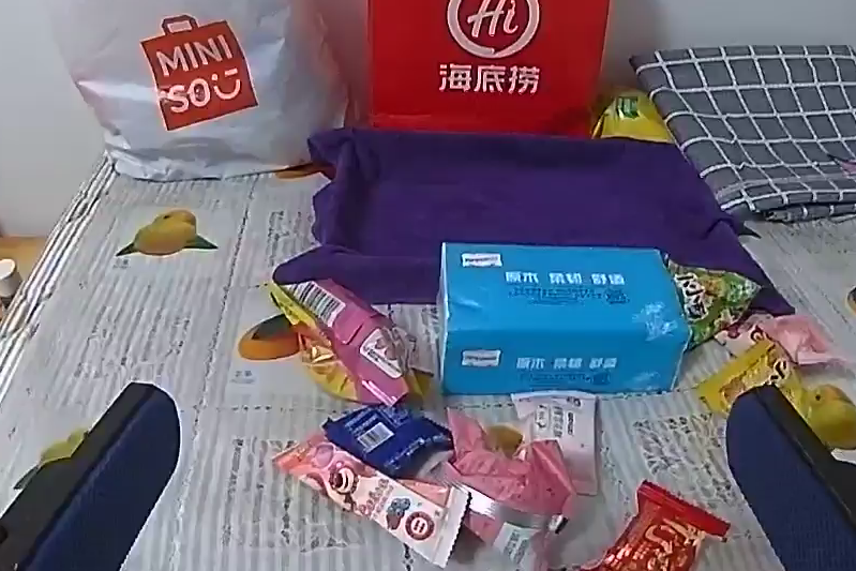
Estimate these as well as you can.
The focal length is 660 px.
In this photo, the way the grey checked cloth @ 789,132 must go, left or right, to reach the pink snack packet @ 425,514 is left.
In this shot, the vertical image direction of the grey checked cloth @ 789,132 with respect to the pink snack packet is up.
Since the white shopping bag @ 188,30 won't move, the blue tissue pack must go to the left in the image to meet it.
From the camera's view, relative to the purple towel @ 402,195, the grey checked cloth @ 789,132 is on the right.
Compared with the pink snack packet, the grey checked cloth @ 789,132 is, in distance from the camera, farther.
